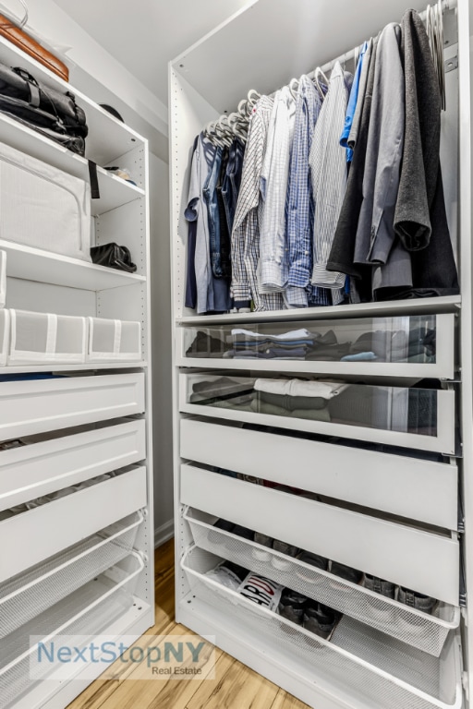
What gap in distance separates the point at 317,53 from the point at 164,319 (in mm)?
1372

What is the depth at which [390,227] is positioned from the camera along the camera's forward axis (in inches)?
31.9

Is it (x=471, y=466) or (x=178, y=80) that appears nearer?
(x=471, y=466)

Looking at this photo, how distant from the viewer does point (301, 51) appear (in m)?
1.26

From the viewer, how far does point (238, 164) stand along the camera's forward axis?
1.32 metres

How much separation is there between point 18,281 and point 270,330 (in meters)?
0.97

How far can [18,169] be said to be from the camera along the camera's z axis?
3.06 ft

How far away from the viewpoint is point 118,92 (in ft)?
4.98

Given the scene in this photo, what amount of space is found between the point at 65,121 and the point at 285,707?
200 centimetres

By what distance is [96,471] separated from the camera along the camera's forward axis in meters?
1.14

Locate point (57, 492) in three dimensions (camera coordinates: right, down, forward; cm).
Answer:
(-62, 48, 115)

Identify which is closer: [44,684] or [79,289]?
[44,684]

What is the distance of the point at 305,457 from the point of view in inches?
41.3

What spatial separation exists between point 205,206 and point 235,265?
0.29 metres

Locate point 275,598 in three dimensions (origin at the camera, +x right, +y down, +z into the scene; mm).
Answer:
(147, 918, 1241)

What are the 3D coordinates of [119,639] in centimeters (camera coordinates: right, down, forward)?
(-44, 107, 124)

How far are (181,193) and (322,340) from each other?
2.82 ft

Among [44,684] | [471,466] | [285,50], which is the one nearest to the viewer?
[471,466]

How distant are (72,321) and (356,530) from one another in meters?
1.05

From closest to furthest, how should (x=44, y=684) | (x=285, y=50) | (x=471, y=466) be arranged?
1. (x=471, y=466)
2. (x=44, y=684)
3. (x=285, y=50)

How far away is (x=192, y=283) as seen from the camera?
1.36 meters

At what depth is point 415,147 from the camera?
78 centimetres

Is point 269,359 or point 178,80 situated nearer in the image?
point 269,359
